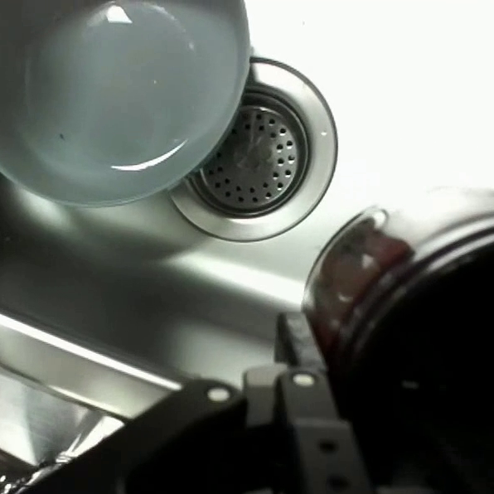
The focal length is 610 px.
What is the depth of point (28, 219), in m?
0.417
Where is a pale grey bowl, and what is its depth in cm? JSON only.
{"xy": [96, 84], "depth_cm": 41.2}
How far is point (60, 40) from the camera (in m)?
0.414
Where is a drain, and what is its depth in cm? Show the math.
Position in the image: (247, 181)
Opposite edges: (227, 212), (291, 109)
Apparent span = √((291 - 227)² + (212 - 109)²) = 121 px
Real span ≈ 7.8 cm
Distance = focal length × real span / apparent span = 610 × 7.8 / 121 = 39.3 cm
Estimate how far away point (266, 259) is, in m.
0.403
